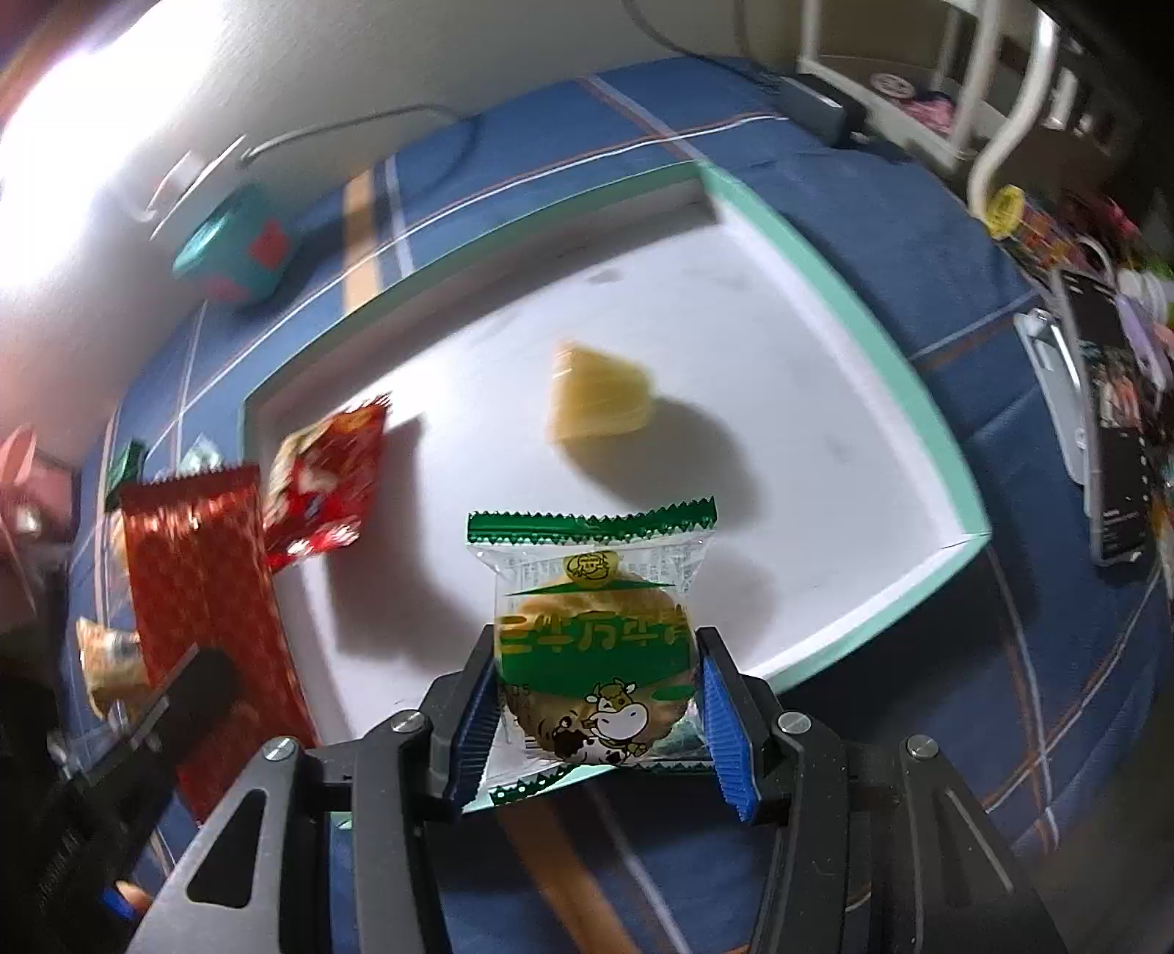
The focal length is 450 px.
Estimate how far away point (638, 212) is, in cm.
19.6
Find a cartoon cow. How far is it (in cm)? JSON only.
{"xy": [619, 719], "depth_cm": 9.7}
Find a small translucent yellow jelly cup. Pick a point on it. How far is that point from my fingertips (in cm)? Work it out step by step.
Where the fingertips would meet: pixel (598, 641), depth ≈ 12.9 cm
Small translucent yellow jelly cup: pixel (599, 400), depth ≈ 15.1 cm
Forward = object depth - fingertip depth = 15.1 - 12.9 = 2.2 cm
Right of the fingertips ≈ 0.0 cm
Down from the fingertips ≈ -7.6 cm
Straight-line distance = sqrt(forward^2 + right^2 + down^2) = sqrt(2.2^2 + 0.0^2 + (-7.6)^2) = 7.9 cm
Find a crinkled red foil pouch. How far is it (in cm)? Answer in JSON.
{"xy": [322, 478], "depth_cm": 16.1}
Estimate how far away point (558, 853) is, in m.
0.149
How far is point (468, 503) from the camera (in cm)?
18.5
